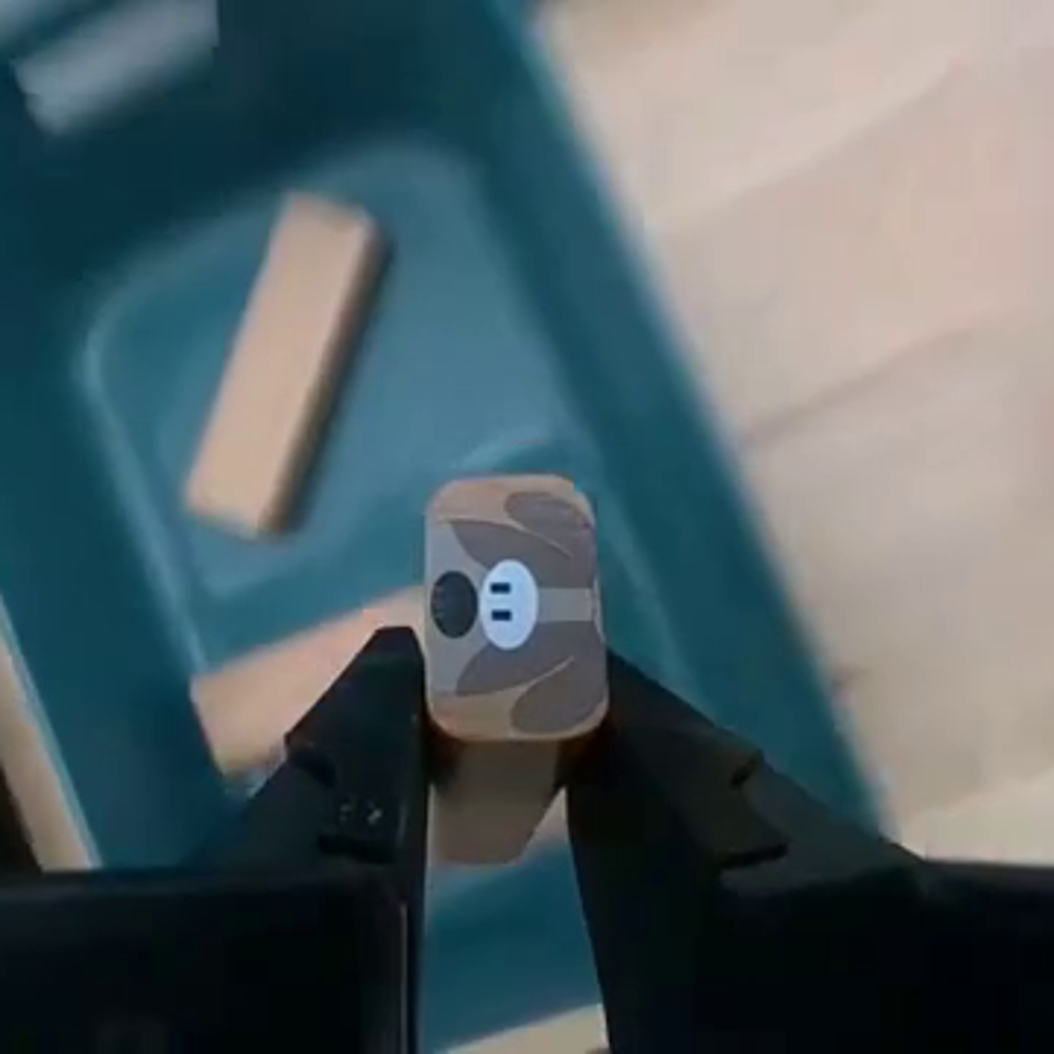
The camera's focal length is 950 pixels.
[request] Along whichever side is longest, how long is the bare tan wood block near <308, 303>?
A. 42 mm
B. 22 mm
C. 80 mm
D. 152 mm
[reply] C.
[request] Not the length, the width: how wide is the bare tan wood block near <308, 303>?
A. 8 mm
B. 14 mm
C. 26 mm
D. 48 mm
[reply] C.
[request] So how far is the teal bin near <21, 238> from the bare tan wood block near <308, 303>?
A. 30 mm
B. 102 mm
C. 45 mm
D. 68 mm
[reply] D.
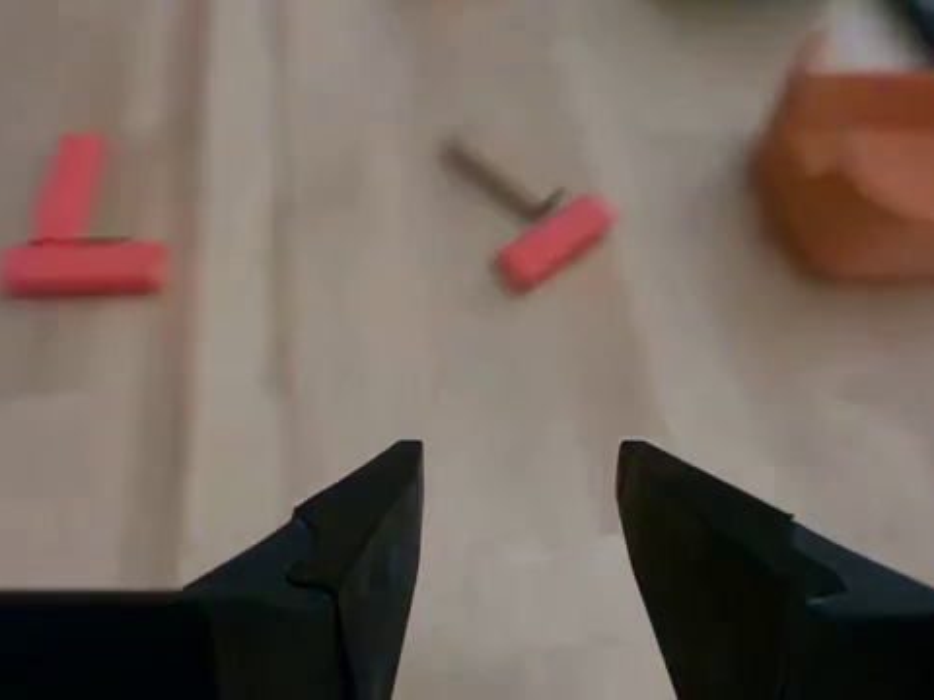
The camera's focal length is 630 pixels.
[request] Not the length, the width: how wide is the red block near <555, 242>?
A. 73 mm
B. 27 mm
C. 45 mm
D. 17 mm
[reply] B.
[request] So how far is the red block near <555, 242> from the orange bin near <919, 166>?
A. 633 mm
B. 282 mm
C. 188 mm
D. 422 mm
[reply] B.
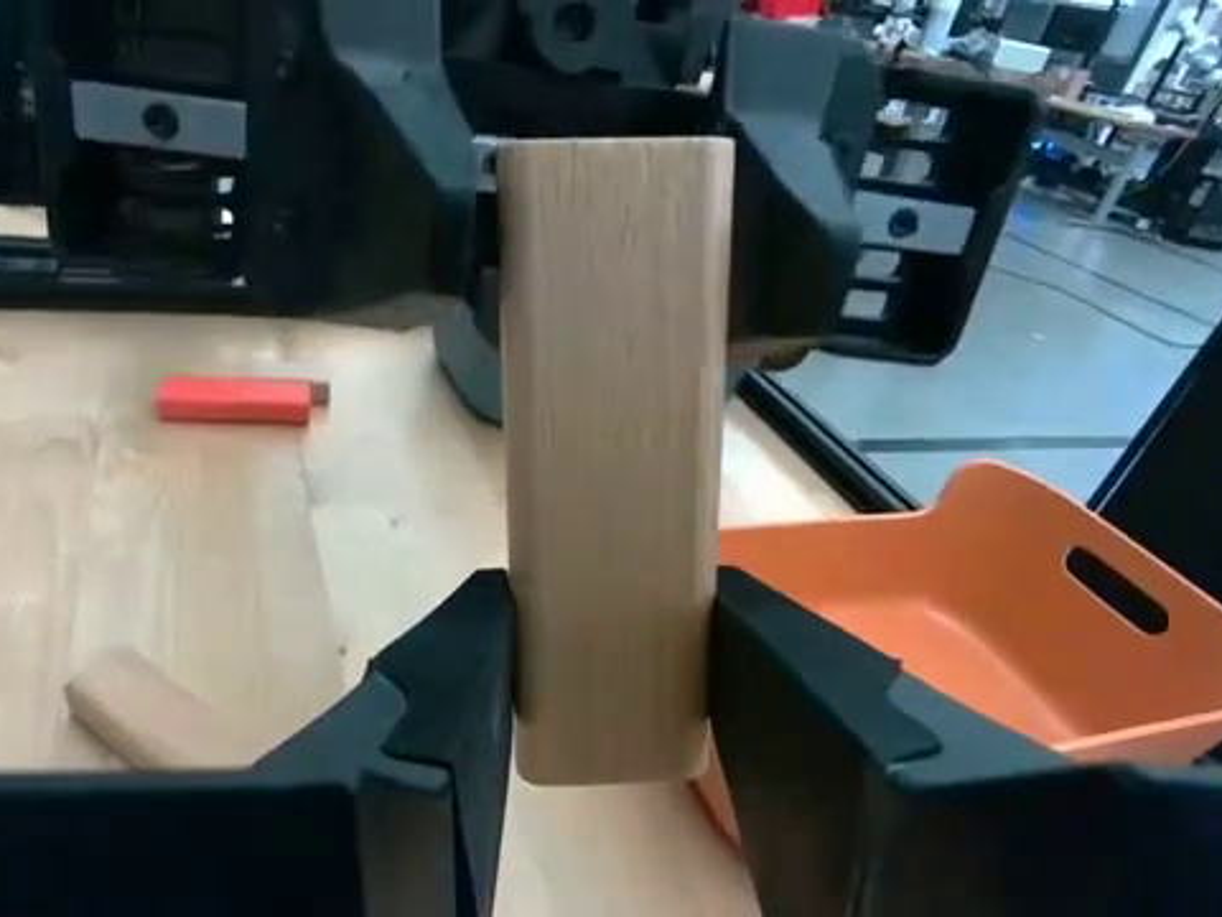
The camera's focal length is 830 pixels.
[request] Not the length, the width: how wide is the plain tan rectangular wooden block near <614, 205>?
A. 6 mm
B. 24 mm
C. 12 mm
[reply] B.
[request] So how far is the plain tan rectangular wooden block near <614, 205> from the orange bin near <1034, 615>?
A. 358 mm
B. 167 mm
[reply] A.
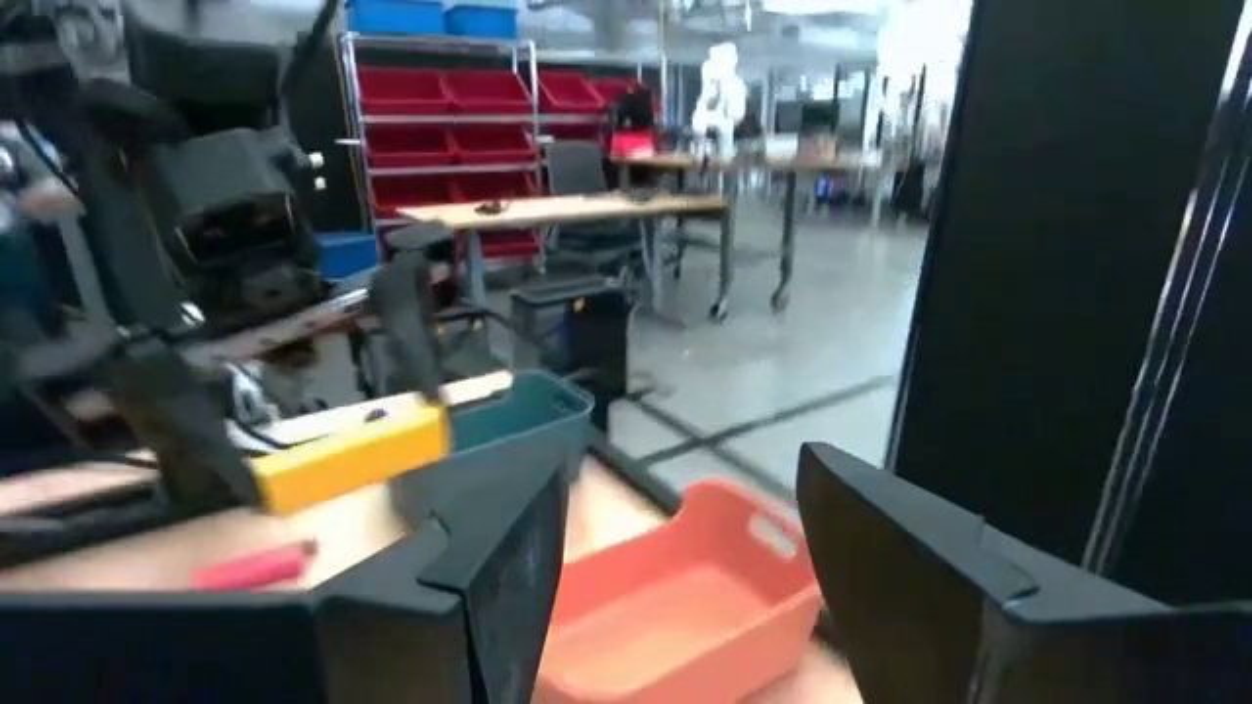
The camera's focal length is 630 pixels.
[request] Not the length, the width: how wide is the yellow block?
A. 5 mm
B. 25 mm
C. 55 mm
D. 11 mm
[reply] B.
[request] So how far is the yellow block near <355, 458> from the orange bin near <685, 615>?
A. 295 mm
B. 591 mm
C. 148 mm
[reply] A.
